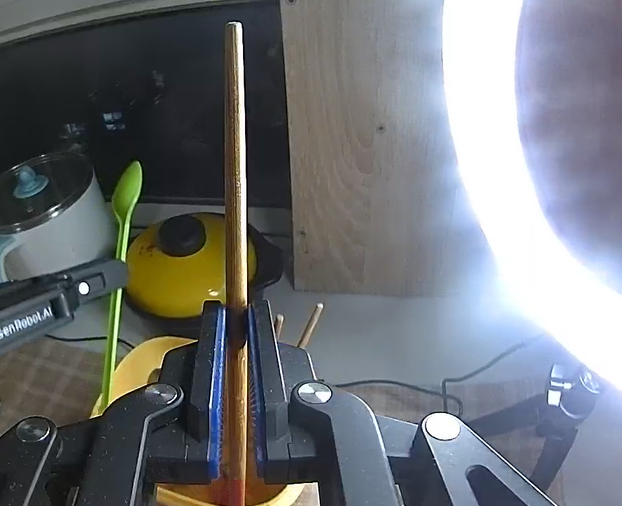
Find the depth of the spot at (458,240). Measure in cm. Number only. 44.0
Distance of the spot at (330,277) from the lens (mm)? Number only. 485
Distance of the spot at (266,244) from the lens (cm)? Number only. 44.6
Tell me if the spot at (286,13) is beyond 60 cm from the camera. nope
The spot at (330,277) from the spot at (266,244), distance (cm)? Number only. 9.0
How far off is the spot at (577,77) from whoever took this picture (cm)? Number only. 12.2
